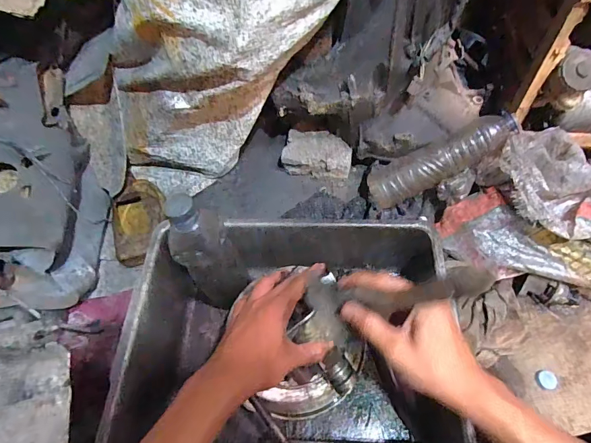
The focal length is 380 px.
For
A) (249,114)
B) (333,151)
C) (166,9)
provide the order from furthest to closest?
(333,151)
(249,114)
(166,9)

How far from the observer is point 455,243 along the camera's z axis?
0.75 m

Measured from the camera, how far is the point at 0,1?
1.945ft

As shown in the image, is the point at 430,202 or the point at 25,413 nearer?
the point at 25,413

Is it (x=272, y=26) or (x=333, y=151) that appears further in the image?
(x=333, y=151)

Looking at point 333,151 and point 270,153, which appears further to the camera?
point 270,153

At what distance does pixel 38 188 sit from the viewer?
2.296 ft

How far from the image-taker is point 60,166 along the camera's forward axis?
72.7cm

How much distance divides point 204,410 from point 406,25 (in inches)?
26.37

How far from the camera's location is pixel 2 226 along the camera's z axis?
685 millimetres

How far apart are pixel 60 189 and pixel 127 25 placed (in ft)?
1.04

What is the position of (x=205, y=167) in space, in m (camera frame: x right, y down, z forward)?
(-0.201, -0.122, 0.880)

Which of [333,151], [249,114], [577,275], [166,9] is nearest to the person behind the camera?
[166,9]

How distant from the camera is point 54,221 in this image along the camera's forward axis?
698 mm

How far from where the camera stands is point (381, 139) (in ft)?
2.68

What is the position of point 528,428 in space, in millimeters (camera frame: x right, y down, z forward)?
(164, 146, 256)

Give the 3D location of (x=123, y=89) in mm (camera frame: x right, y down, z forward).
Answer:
(-328, -255, 758)

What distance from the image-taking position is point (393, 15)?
649 mm

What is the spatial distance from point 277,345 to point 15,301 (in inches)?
25.31

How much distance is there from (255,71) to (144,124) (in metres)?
0.26

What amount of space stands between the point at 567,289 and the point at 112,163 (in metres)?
0.96

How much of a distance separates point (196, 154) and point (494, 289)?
0.67m

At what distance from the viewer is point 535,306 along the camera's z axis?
0.71 m
